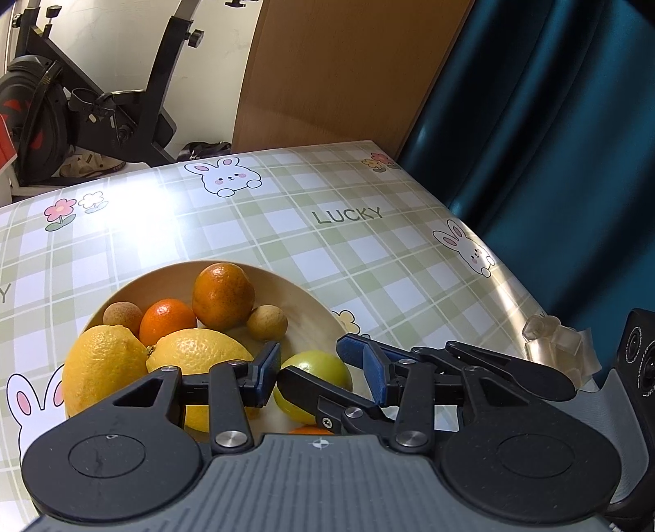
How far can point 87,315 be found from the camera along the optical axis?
0.597 feet

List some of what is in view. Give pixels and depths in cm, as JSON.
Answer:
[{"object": "green apple", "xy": [324, 364], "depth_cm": 15.3}, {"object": "wooden panel", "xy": [348, 74], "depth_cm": 42.0}, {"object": "green checked tablecloth", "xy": [369, 254], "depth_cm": 30.6}, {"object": "cream bowl", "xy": [287, 295], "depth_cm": 22.3}, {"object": "teal curtain", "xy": [553, 164], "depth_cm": 31.6}]

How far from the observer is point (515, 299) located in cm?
33.5

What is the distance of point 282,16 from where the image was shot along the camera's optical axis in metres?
0.33

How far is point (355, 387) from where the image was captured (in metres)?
0.19

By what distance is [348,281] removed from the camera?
277 millimetres

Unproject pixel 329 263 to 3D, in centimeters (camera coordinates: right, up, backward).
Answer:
(0.8, 1.1, -28.3)

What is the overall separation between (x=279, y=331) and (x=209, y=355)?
0.07 meters

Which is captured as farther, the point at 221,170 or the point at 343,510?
the point at 221,170

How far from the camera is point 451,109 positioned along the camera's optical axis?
1.421 ft

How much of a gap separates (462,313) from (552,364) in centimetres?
12.7

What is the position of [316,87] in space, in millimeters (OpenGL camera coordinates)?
(-6, 311, -438)

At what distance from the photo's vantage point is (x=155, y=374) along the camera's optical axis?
8.6 cm

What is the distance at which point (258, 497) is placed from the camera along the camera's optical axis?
43 millimetres

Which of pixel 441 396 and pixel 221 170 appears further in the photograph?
pixel 221 170

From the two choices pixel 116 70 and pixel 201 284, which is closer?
pixel 201 284

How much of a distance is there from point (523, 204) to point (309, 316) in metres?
0.38

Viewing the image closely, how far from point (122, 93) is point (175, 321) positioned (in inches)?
34.23
